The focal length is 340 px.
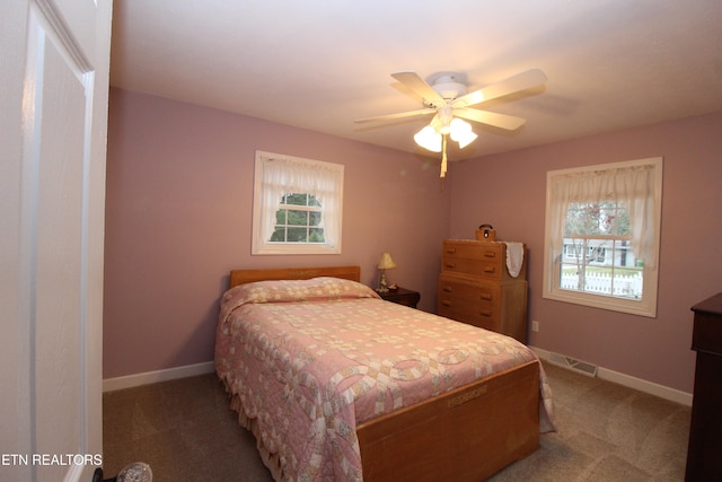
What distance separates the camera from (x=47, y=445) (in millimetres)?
447

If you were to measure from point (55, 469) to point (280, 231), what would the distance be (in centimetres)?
317

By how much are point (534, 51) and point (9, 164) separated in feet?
7.68

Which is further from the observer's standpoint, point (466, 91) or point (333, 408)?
point (466, 91)

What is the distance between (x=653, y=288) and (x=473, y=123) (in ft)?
7.25

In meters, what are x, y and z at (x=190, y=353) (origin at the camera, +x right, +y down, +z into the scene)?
(-1.55, 1.02, 3.08)

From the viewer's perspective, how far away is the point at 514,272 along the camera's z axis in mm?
3756

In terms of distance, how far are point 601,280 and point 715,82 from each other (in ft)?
6.24

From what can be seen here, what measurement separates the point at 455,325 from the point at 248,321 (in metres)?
1.49

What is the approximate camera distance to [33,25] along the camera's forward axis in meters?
0.39

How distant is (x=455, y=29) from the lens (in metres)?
1.79

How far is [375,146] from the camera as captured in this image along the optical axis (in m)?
4.14

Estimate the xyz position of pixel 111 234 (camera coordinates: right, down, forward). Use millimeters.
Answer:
(-1984, -54, 2705)

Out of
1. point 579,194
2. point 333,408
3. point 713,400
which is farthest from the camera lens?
point 579,194

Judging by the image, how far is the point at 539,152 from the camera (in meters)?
3.90

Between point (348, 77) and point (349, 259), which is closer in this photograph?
point (348, 77)

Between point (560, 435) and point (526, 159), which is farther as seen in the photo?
point (526, 159)

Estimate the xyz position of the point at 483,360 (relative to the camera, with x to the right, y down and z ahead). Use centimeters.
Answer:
(68, 67, 190)

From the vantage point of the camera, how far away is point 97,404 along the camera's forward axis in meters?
0.70

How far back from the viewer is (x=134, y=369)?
2.85 metres

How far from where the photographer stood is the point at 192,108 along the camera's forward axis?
302 centimetres

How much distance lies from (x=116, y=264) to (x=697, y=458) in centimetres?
395

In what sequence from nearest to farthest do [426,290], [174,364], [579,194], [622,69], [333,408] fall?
1. [333,408]
2. [622,69]
3. [174,364]
4. [579,194]
5. [426,290]
